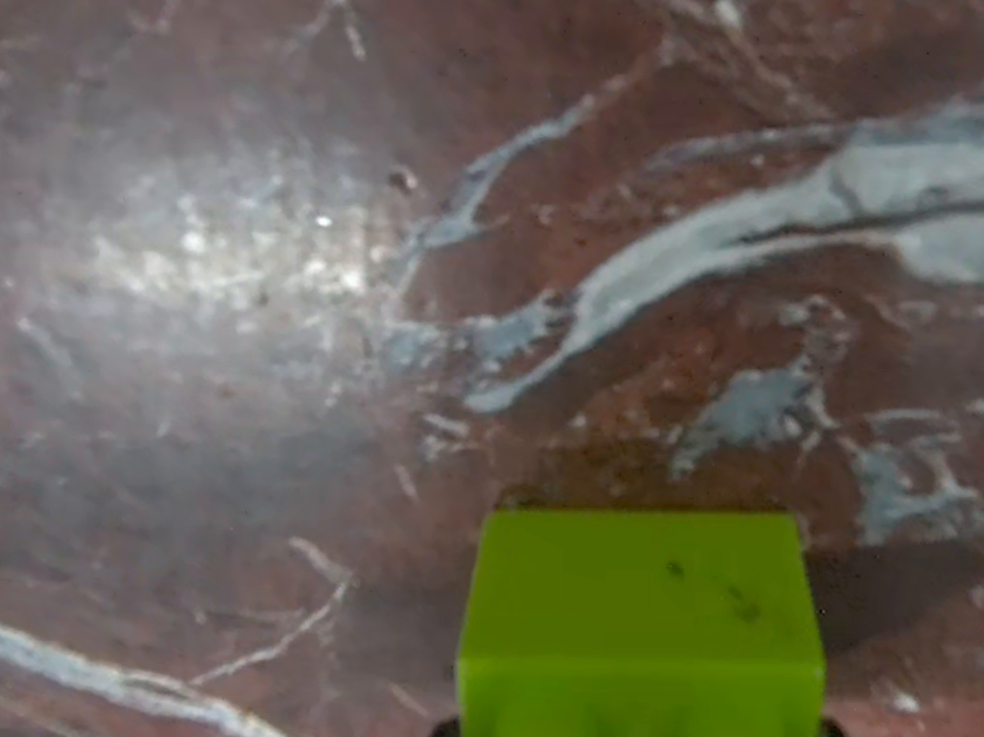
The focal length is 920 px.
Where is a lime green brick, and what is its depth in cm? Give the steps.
Pixel: (637, 645)
Edge pixels: (462, 724), (818, 732)
Size in the image = √((818 - 462)² + (732 - 724)²) = 356 px
True size ≈ 3.1 cm
Depth = focal length · true size / size in the image = 920 · 3.1 / 356 = 8.0 cm
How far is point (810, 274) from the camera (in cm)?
8.6
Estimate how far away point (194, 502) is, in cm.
9.6
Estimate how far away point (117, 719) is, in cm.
10.8
